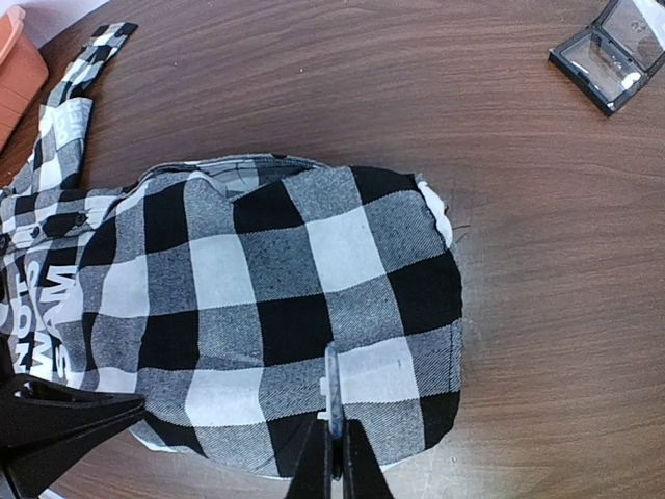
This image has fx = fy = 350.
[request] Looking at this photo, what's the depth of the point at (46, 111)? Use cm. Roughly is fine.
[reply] Approximately 33 cm.
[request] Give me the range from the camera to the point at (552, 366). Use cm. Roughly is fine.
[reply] Approximately 18 cm.
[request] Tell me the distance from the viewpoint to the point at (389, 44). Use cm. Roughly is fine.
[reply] Approximately 25 cm.
